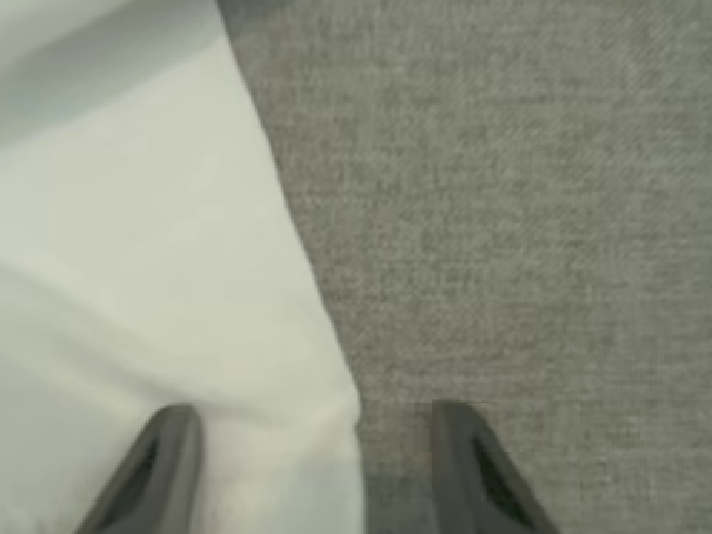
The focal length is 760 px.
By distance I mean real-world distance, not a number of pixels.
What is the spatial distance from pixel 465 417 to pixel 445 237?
0.025m

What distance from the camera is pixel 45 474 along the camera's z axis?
9.0cm

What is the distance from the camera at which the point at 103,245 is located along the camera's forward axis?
0.100 meters

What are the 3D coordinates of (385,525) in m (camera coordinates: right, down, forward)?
(0.004, 0.033, 0.094)

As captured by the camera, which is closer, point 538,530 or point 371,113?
point 538,530

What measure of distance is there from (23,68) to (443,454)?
7.4cm

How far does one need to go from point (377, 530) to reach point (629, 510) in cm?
3.2

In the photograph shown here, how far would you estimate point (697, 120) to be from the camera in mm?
111

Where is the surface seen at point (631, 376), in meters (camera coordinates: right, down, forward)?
(0.035, 0.014, 0.101)

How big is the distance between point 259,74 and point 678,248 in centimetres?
6.2

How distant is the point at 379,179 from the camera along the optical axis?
106mm

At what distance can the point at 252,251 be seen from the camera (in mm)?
102

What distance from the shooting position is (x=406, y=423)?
9.8 cm

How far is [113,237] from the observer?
101mm

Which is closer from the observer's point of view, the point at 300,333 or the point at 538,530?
the point at 538,530

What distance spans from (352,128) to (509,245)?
0.027 m

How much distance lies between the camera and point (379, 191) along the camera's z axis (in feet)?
0.348

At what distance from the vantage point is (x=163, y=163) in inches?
4.15

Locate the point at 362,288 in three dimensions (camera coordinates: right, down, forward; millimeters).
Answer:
(1, 3, 102)

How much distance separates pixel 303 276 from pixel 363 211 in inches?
0.48
